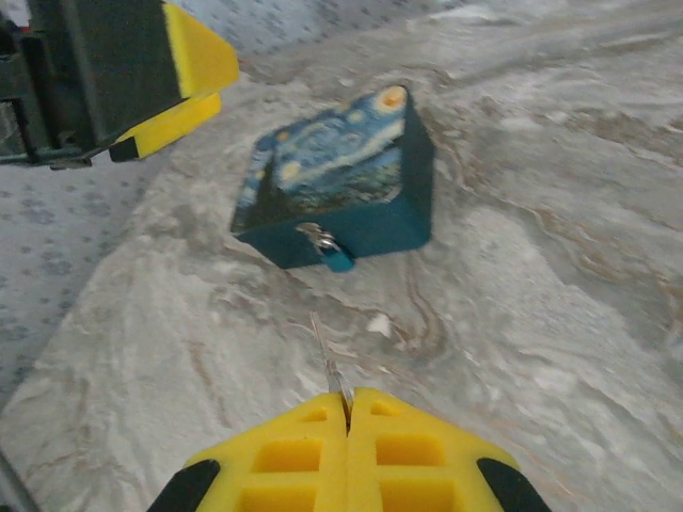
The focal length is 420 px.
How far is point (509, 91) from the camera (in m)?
0.40
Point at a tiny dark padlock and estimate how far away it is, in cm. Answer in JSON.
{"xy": [335, 256], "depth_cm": 37.2}
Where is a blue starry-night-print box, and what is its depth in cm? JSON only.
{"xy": [335, 192], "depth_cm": 33.5}
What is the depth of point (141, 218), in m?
0.66
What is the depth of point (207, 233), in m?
0.54
